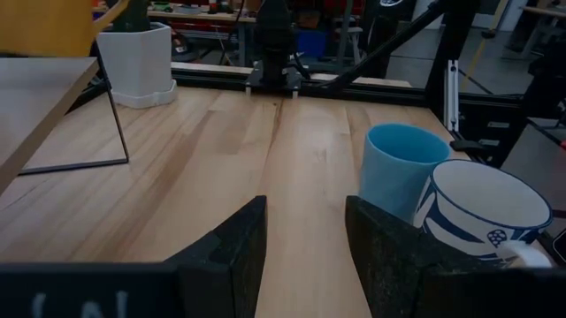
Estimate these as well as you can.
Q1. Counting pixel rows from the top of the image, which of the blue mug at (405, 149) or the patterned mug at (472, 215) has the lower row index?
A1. the blue mug

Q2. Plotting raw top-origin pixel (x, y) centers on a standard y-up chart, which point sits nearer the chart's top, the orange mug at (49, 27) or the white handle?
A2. the white handle

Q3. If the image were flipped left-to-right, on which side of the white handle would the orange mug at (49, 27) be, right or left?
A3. right

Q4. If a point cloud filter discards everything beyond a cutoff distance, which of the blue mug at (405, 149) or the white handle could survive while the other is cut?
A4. the white handle

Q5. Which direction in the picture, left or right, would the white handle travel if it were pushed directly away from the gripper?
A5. right

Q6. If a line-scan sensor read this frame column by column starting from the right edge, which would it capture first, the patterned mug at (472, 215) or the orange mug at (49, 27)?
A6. the patterned mug

